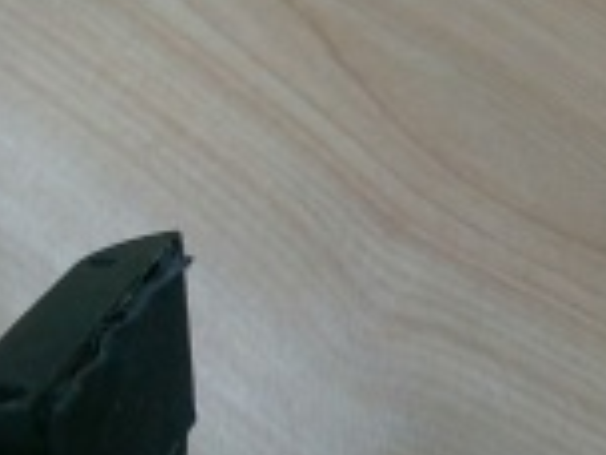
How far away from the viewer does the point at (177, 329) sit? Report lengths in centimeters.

9.6 cm

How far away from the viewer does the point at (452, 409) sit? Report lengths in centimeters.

15.7 cm

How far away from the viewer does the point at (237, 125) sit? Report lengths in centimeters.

17.2 cm

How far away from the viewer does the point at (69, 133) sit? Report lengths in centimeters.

16.7 cm

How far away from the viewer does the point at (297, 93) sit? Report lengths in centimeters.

17.6 cm

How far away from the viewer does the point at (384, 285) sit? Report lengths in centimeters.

16.4 cm

